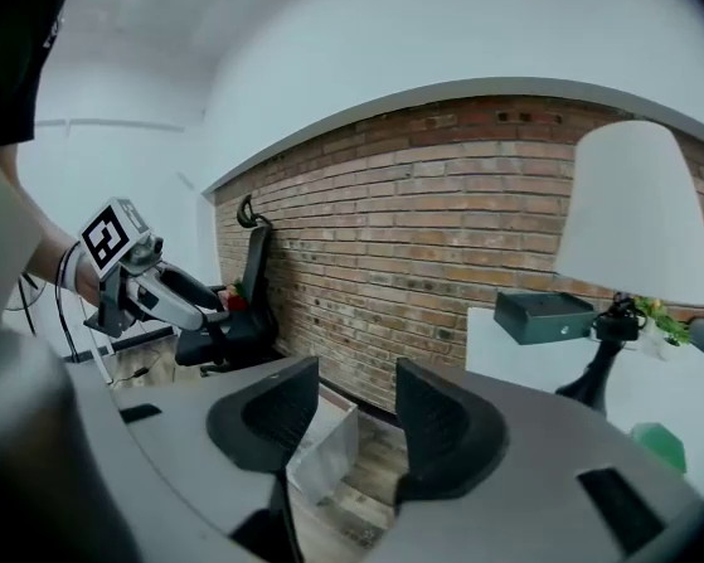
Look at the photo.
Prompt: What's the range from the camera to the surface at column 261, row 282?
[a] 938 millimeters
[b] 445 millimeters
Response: [a]

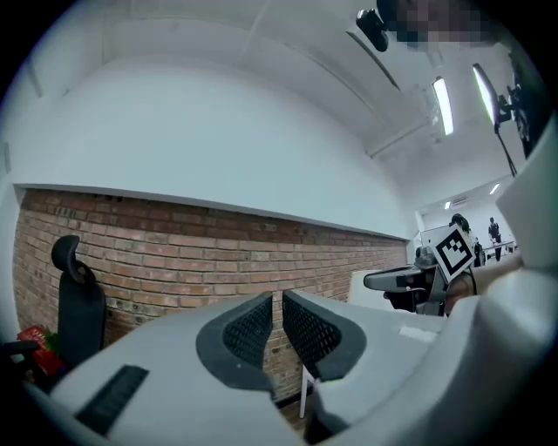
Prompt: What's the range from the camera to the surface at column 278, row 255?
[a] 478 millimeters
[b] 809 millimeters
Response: [b]

